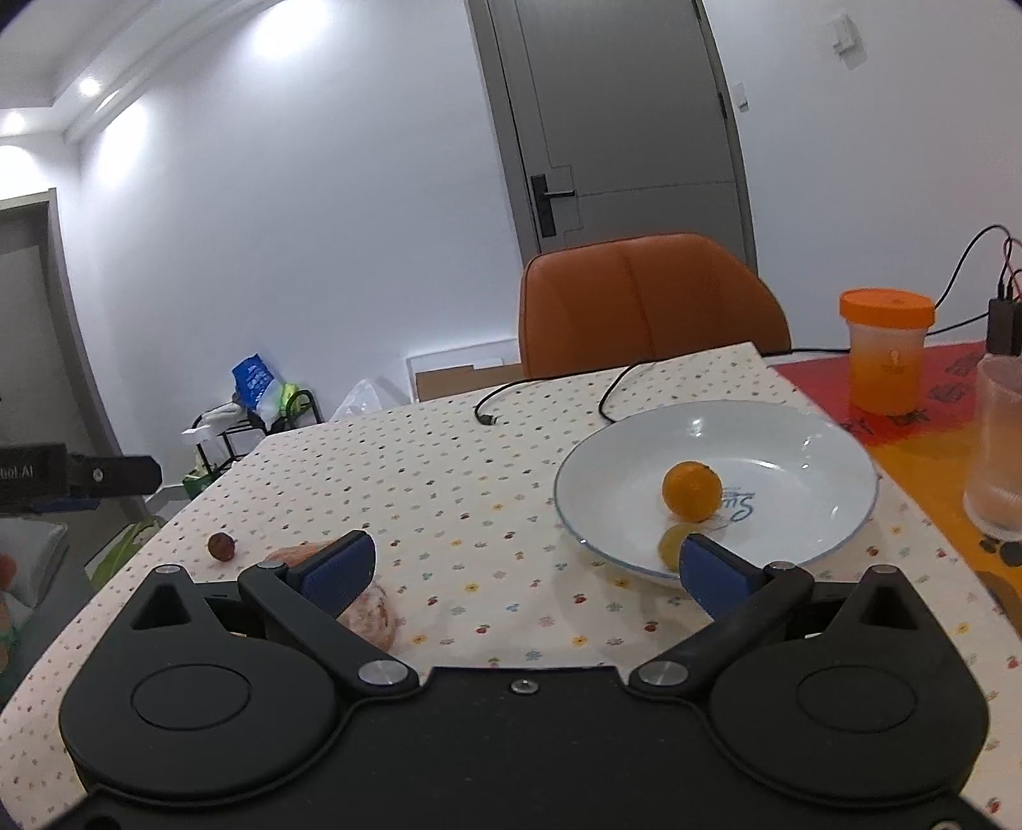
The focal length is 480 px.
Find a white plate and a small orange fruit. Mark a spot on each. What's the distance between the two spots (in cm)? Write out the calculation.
White plate: pixel (800, 482), depth ≈ 28.7 cm
Small orange fruit: pixel (694, 491), depth ≈ 27.4 cm
Difference in the image plane ≈ 8.6 cm
Depth difference = 28.7 − 27.4 = 1.3 cm
Distance = √(difference in the image plane² + depth difference²) = √(8.6² + 1.3²) = 8.7 cm
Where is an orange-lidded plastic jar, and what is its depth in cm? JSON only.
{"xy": [888, 321], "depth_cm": 31.7}
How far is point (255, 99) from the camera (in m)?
1.442
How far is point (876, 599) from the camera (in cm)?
6.7
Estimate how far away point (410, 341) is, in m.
1.840
